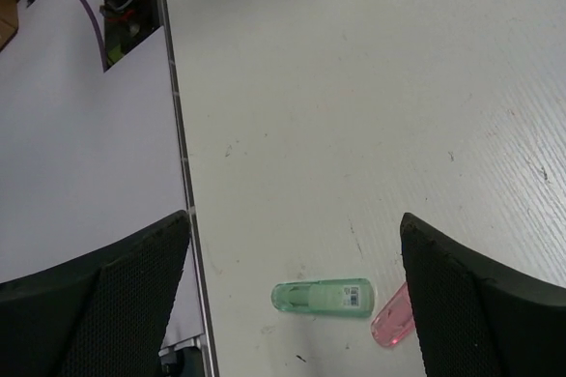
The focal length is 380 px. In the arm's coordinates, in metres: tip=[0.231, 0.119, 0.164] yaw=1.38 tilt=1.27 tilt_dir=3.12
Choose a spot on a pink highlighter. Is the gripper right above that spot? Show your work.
Pink highlighter: pixel (393, 323)
Where the gripper would land: (398, 265)
Offset right in the image ≈ -0.003 m
Offset up in the image ≈ -0.040 m
Image right, in the arm's axes = (cos(yaw), sin(yaw)) = (cos(1.38), sin(1.38)) = (0.190, 0.982)
Image up, in the arm's axes = (-sin(yaw), cos(yaw)) = (-0.982, 0.190)
Move = offset right · image right + offset up · image up = -0.003 · (0.190, 0.982) + (-0.040) · (-0.982, 0.190) = (0.039, -0.011) m
New position = tip + move = (0.231, 0.119) + (0.039, -0.011) = (0.270, 0.108) m
Distance to move = √(0.039² + (-0.011)²) = 0.041 m
Lined up (within 0.02 m)? 0.041 ≥ 0.02, so no
